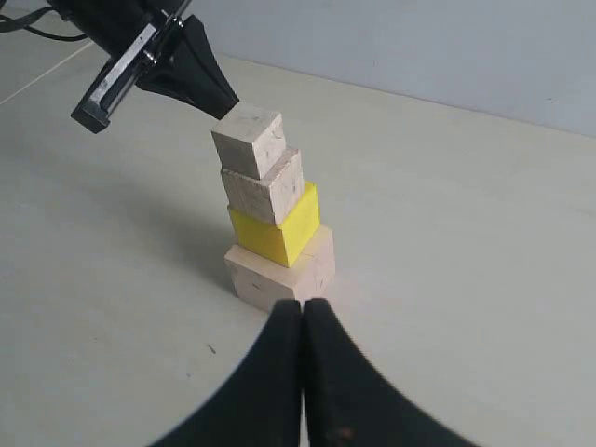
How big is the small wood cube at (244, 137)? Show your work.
Physical size ≈ 5.9 cm
Edges: (213, 127), (283, 151)
Size in the image = √((283 − 213)² + (151 − 127)²) = 74 px
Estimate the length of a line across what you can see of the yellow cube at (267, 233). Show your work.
Physical size ≈ 8.3 cm
Edges: (238, 243), (319, 217)
Size in the image = √((319 − 238)² + (243 − 217)²) = 85 px
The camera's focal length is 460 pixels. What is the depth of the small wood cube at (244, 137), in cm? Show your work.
Depth = focal length × physical size ÷ size in the image = 460 × 5.9 ÷ 74 = 36.7 cm
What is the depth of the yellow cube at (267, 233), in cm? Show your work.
Depth = focal length × physical size ÷ size in the image = 460 × 8.3 ÷ 85 = 44.9 cm
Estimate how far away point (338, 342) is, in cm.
9.2
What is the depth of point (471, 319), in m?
0.468
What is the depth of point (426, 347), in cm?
45.4
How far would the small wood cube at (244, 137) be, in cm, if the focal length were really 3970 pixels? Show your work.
Depth = focal length × physical size ÷ size in the image = 3970 × 5.9 ÷ 74 = 316.5 cm
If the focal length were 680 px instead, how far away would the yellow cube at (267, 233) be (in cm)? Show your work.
Depth = focal length × physical size ÷ size in the image = 680 × 8.3 ÷ 85 = 66.4 cm
